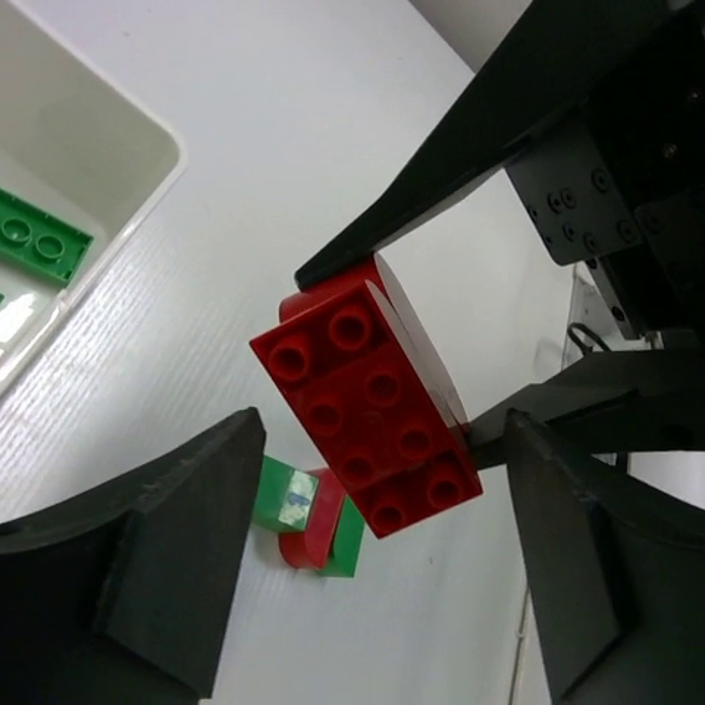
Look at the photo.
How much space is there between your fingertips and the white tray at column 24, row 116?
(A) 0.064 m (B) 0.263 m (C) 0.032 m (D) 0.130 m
B
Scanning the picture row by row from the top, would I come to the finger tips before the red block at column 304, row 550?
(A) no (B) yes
B
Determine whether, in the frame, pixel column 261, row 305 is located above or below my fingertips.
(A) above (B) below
A
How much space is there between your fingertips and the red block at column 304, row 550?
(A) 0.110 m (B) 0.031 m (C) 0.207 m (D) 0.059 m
C
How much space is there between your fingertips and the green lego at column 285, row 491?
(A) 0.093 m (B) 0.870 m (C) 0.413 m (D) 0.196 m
D
